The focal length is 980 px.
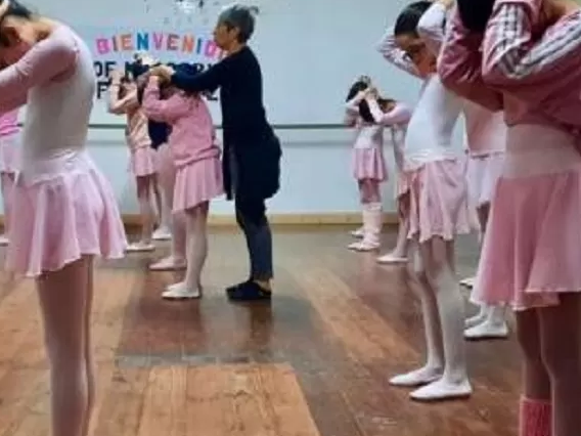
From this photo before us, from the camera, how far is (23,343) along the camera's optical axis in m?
4.00

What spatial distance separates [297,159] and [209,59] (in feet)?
4.05

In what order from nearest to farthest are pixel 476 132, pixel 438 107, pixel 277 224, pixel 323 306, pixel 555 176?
1. pixel 555 176
2. pixel 438 107
3. pixel 476 132
4. pixel 323 306
5. pixel 277 224

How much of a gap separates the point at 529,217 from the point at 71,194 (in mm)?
995

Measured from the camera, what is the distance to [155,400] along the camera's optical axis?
320 cm

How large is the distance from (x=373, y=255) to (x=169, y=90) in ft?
7.24

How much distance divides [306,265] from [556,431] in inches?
168

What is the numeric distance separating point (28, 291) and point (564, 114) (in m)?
3.81

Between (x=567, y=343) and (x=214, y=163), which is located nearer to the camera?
(x=567, y=343)

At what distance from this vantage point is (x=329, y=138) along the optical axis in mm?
9200

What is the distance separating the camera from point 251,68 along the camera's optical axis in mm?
4757

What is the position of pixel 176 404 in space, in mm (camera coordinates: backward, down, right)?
(-3157, 607, -371)

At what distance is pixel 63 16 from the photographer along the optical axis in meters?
8.86

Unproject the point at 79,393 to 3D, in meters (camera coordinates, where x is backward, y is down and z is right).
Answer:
(-2.27, 0.41, -0.50)

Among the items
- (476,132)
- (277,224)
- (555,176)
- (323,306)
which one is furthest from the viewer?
(277,224)

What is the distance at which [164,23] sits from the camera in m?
8.96

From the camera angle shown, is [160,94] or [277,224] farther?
[277,224]

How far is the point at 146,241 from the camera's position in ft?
23.0

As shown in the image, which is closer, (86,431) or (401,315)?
(86,431)

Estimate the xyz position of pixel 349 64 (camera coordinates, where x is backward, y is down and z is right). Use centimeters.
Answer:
(-916, -142, 54)

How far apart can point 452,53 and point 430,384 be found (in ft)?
4.76

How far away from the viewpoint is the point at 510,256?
2.16 meters

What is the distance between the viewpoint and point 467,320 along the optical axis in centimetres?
450
